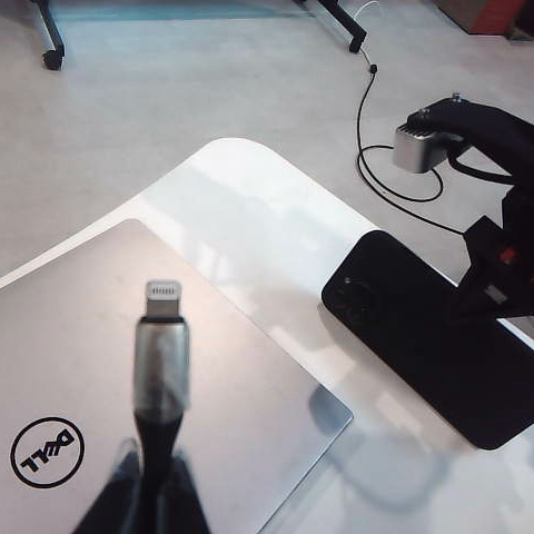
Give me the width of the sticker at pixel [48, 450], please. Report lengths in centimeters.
Best guess: 4 centimeters.
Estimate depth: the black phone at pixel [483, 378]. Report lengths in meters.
About 0.34 meters.
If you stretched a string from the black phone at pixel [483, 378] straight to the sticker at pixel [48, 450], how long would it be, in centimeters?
Estimated: 28 centimeters.
